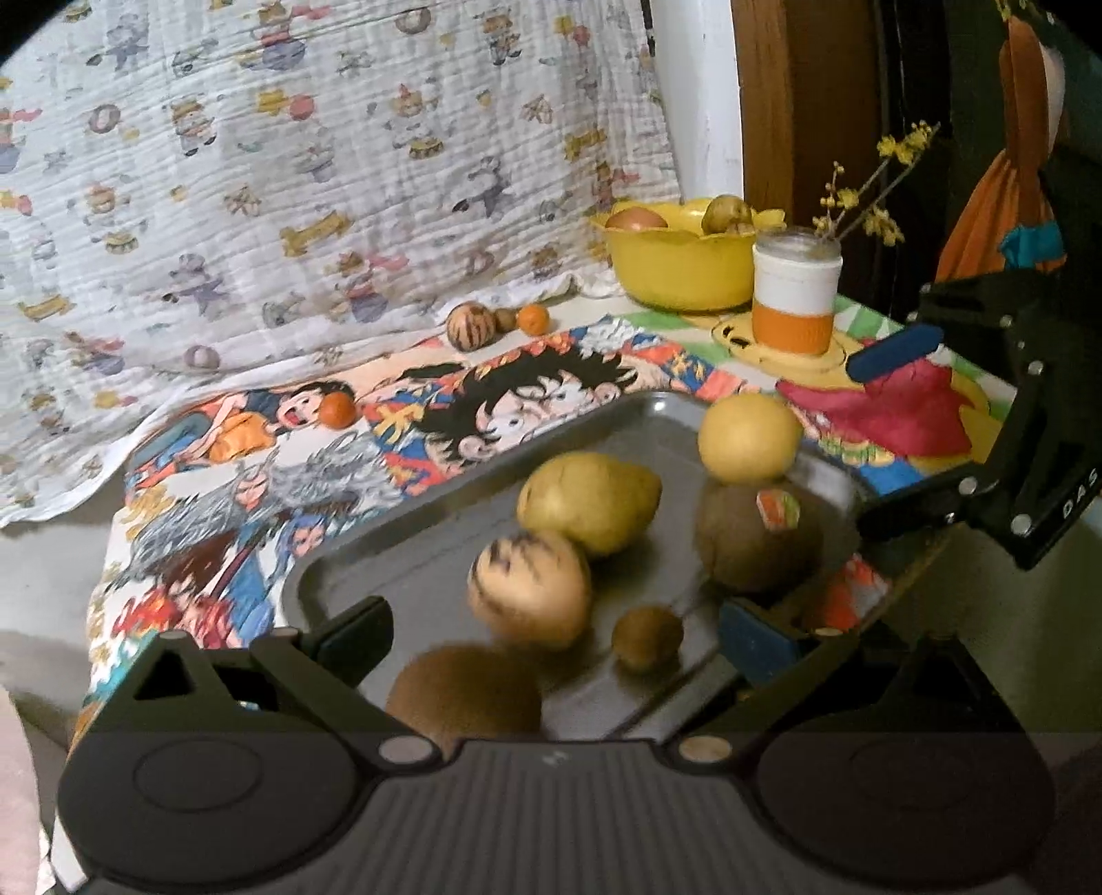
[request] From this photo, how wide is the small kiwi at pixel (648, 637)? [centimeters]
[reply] Approximately 3 cm.
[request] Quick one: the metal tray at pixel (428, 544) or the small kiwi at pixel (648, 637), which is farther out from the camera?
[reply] The metal tray.
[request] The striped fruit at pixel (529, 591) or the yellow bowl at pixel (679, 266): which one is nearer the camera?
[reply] Looks like the striped fruit.
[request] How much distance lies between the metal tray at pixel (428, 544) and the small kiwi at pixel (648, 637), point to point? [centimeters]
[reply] Around 15 cm.
